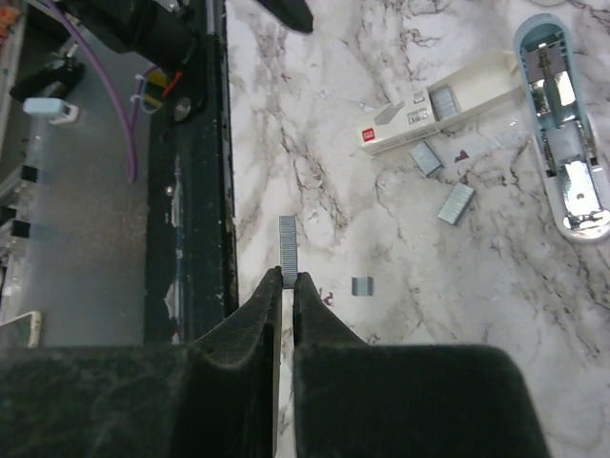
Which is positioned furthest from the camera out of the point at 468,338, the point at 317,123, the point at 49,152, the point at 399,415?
the point at 49,152

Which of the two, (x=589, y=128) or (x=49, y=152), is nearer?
(x=589, y=128)

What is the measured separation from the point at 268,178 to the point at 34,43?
1.712 meters

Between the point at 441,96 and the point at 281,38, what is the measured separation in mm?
204

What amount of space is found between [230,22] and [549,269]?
1.407 feet

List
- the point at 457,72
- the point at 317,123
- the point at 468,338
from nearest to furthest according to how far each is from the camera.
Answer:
the point at 468,338 < the point at 457,72 < the point at 317,123

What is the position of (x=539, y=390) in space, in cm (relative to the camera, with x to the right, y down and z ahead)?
(12.2, 8.3, 19.3)

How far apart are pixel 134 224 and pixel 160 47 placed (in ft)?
0.702

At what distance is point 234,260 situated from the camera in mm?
352

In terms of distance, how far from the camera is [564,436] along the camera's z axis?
0.603 ft

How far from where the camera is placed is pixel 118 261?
47.0 cm

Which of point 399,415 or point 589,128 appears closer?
point 399,415

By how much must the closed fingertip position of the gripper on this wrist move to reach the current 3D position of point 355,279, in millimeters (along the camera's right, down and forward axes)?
(40, 15, 120)

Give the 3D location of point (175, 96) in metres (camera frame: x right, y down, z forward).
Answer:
(-0.165, -0.168, 0.465)

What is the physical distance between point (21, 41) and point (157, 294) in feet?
5.322

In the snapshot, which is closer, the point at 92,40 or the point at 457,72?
the point at 457,72

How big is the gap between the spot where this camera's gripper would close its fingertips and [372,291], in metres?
0.125

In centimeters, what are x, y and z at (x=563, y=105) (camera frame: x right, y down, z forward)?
(13.2, -6.5, 19.1)

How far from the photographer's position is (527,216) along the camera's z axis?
21.5 centimetres

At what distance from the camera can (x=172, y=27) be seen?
0.431 meters

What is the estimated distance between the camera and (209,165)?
40.7 cm

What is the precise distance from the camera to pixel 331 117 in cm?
31.9

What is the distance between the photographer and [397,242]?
25.8 cm

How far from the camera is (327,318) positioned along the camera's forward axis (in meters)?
0.095

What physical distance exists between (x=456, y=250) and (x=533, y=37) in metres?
0.120

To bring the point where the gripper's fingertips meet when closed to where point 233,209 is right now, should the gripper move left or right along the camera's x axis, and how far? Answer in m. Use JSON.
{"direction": "left", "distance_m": 0.068}

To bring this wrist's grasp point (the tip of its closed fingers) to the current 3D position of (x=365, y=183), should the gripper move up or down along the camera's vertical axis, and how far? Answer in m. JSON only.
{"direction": "up", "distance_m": 0.056}
